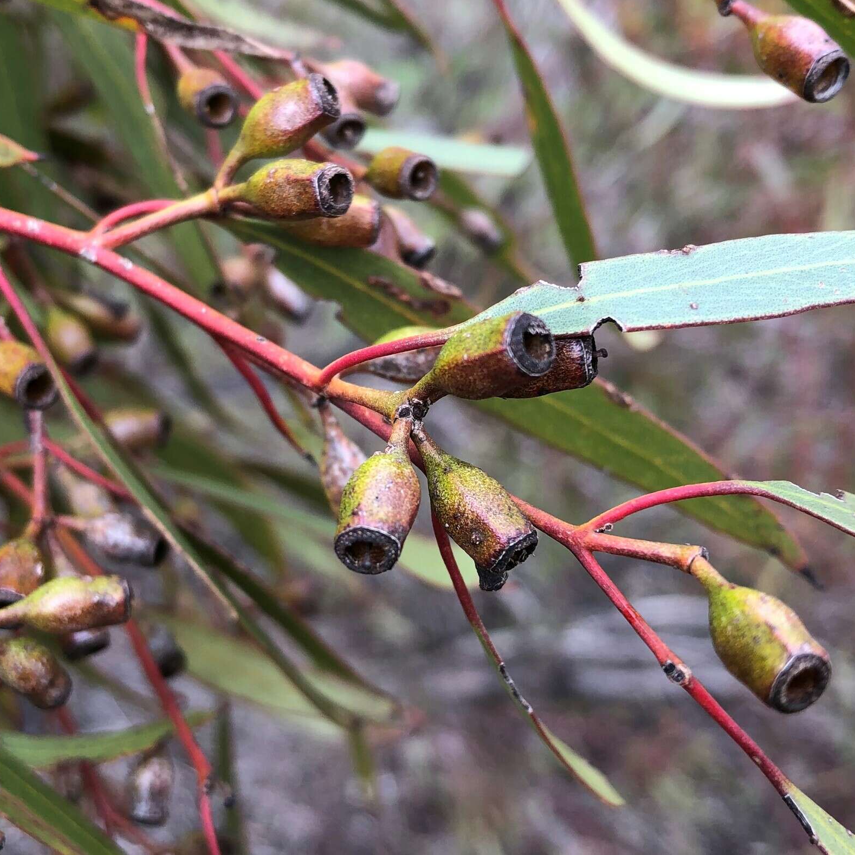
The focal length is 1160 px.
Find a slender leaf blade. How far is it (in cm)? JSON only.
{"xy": [90, 742], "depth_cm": 14.2}
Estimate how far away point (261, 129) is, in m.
0.111
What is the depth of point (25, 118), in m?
0.172
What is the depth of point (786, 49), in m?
0.117
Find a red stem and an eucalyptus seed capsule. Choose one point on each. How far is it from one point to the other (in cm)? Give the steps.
Red stem: pixel (381, 352), depth ~ 9.7 cm
Eucalyptus seed capsule: pixel (379, 506), depth ~ 8.8 cm
Difference in the image plane ~ 1.2 cm
Depth difference = 9.7 - 8.8 = 0.9 cm
Distance = sqrt(difference in the image plane**2 + depth difference**2) = sqrt(1.2**2 + 0.9**2) = 1.5 cm
